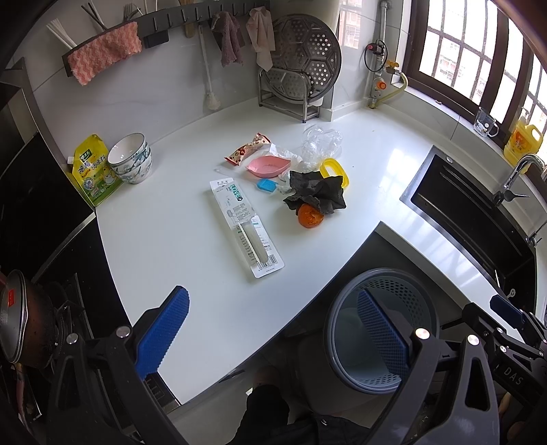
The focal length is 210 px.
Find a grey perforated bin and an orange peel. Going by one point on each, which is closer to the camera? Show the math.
Grey perforated bin: at (348, 337), depth ≈ 51.3 cm
Orange peel: at (309, 216), depth ≈ 36.1 cm
Depths: 36.1 < 51.3
Closer: orange peel
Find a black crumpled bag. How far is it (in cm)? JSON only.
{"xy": [316, 193], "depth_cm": 35.9}
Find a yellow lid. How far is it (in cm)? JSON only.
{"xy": [337, 169], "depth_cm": 43.7}
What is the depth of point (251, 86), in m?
0.624
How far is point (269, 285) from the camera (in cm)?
32.2
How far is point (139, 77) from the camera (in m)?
0.356
